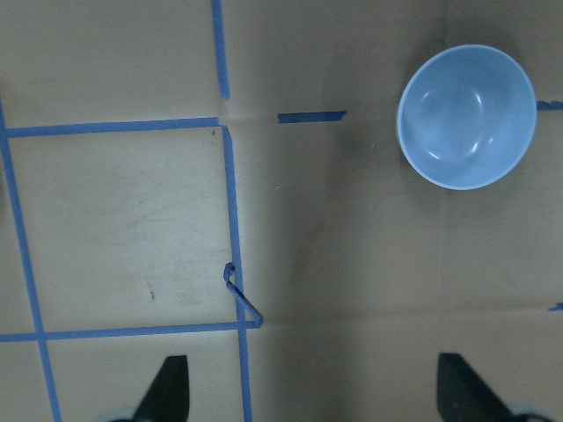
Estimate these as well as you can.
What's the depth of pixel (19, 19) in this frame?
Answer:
Roughly 411 millimetres.
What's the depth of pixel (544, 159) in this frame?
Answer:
Roughly 458 millimetres.
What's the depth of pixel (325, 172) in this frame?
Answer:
Roughly 453 millimetres.
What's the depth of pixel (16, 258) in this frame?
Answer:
Roughly 464 millimetres.
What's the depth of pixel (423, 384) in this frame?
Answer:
Roughly 513 millimetres.
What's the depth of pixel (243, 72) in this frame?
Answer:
Roughly 428 millimetres.
